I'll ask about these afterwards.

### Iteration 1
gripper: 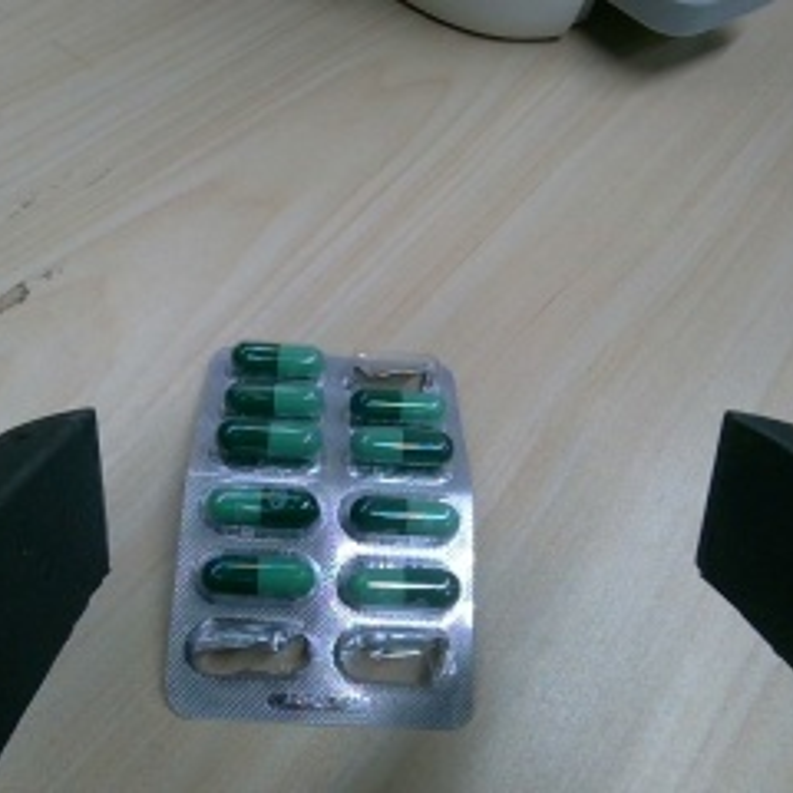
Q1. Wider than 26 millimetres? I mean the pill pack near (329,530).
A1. Yes


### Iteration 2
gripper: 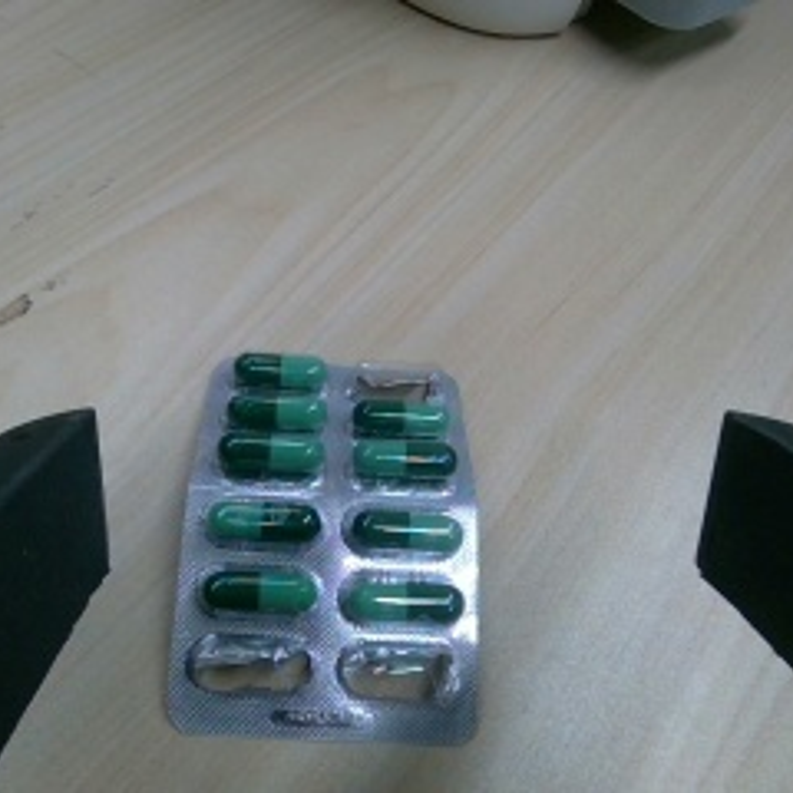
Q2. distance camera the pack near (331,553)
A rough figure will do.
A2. ~139 millimetres

